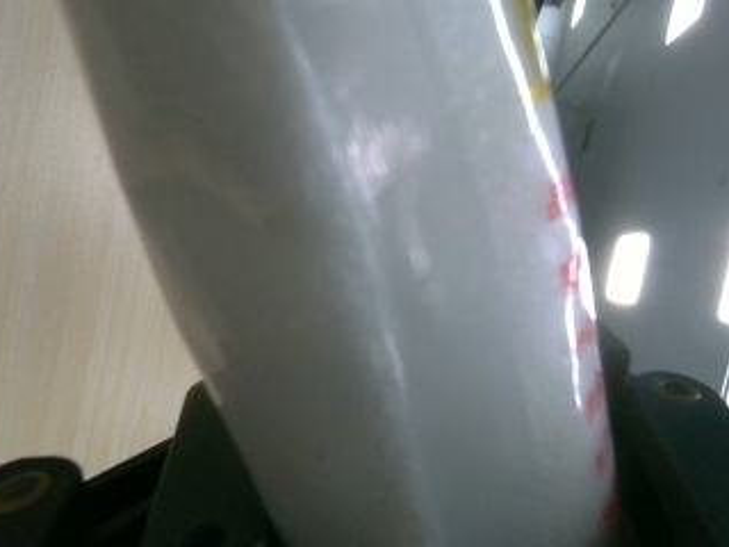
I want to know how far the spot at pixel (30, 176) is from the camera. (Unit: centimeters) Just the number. 18.7
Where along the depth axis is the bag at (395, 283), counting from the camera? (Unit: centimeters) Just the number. 5.6
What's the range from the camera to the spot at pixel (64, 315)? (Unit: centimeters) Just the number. 22.4
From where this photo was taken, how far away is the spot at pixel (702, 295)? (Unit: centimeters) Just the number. 254.8
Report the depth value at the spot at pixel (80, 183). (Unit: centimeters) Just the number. 21.5
